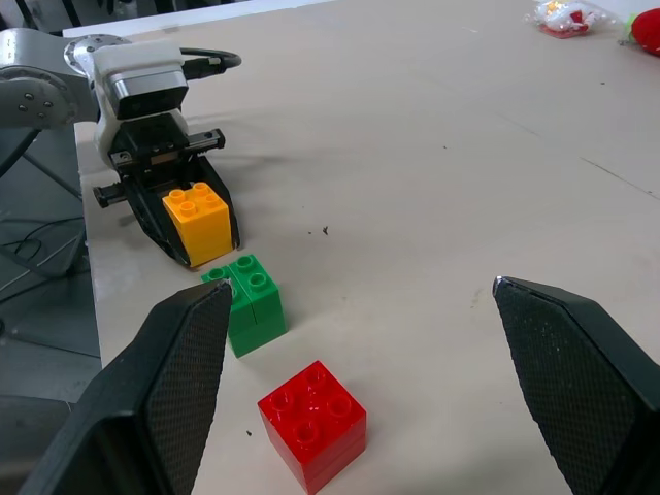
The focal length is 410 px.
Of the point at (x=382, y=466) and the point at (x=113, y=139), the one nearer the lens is the point at (x=382, y=466).
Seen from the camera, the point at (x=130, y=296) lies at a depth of 24 centimeters.
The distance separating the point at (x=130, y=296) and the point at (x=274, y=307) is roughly 10 centimeters.
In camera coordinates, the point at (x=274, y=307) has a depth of 20 centimeters.
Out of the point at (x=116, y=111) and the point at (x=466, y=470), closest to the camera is the point at (x=466, y=470).
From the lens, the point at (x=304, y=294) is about 24 centimeters away.
